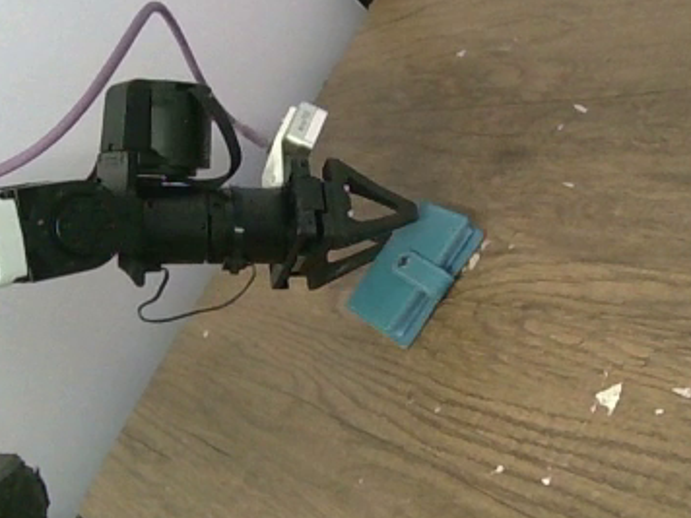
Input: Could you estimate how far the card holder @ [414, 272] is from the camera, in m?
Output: 0.563m
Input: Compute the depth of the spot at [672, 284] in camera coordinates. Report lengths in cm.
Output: 42.9cm
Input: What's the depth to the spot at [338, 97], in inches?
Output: 32.9in
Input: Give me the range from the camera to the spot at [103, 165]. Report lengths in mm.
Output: 523mm
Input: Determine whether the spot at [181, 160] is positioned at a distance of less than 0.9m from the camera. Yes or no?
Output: yes
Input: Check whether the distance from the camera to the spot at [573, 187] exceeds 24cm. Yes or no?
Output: yes
